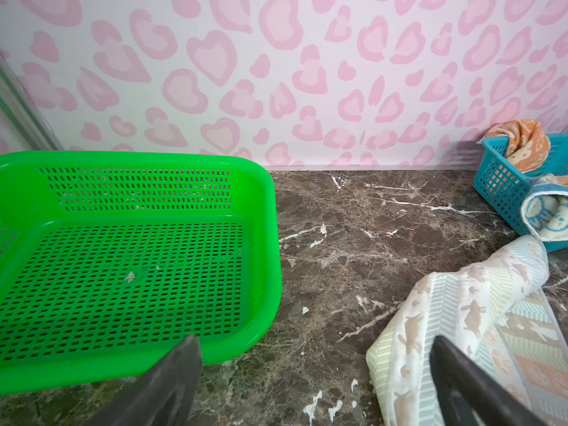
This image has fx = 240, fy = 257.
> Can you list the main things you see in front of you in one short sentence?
I see a green basket, a pale patterned cloth, and a smaller blue basket holding rolled cloths, all on a dark marbled surface.
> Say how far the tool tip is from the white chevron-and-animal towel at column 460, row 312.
27.5 centimeters.
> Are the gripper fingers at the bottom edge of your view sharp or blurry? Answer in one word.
Blurry
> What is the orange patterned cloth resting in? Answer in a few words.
A blue basket
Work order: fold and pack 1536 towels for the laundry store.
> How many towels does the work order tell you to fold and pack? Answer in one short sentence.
The work order calls for 1536 towels.
